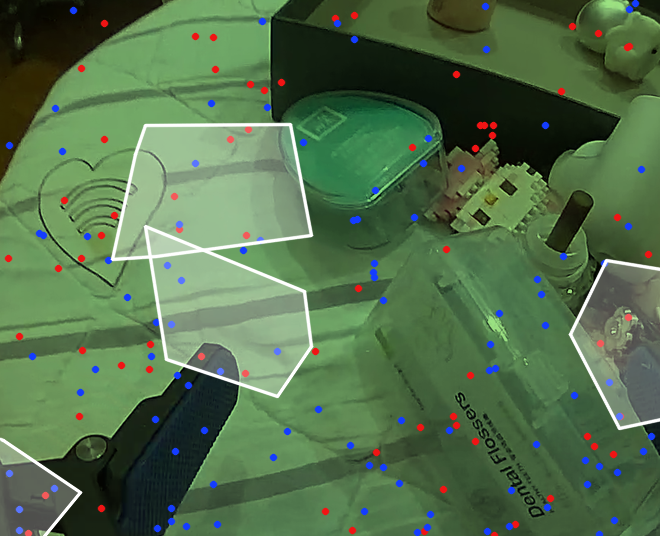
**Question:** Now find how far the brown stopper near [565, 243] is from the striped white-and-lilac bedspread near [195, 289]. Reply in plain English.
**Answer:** The direct distance between the striped white-and-lilac bedspread near [195, 289] and the brown stopper near [565, 243] works out to 12.6 cm.

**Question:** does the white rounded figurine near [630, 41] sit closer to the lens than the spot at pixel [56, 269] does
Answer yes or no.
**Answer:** No

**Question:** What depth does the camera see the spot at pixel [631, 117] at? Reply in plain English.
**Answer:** In camera coordinates, the spot at pixel [631, 117] has a depth of 13.1 cm.

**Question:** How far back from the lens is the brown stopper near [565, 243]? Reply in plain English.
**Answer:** From the viewpoint of this photo, the brown stopper near [565, 243] is 12.5 cm away.

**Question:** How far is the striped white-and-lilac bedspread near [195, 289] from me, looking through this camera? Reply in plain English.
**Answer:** The striped white-and-lilac bedspread near [195, 289] has a depth from the camera of 16.7 cm.

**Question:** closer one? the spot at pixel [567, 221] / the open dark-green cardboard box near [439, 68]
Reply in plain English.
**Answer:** Checking the spot at pixel [567, 221] against the open dark-green cardboard box near [439, 68], the one with less depth is the spot at pixel [567, 221].

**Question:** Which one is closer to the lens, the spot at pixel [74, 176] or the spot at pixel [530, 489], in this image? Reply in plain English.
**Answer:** Comparing the spot at pixel [74, 176] and the spot at pixel [530, 489], the smaller distance from the camera belongs to the spot at pixel [530, 489].

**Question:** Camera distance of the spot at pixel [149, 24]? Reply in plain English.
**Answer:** Seen from the camera, the spot at pixel [149, 24] lies at a depth of 26.0 cm.

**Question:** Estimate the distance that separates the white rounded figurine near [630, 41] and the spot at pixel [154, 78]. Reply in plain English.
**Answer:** Measured in 3D, the distance from the white rounded figurine near [630, 41] to the spot at pixel [154, 78] is 30.0 cm.

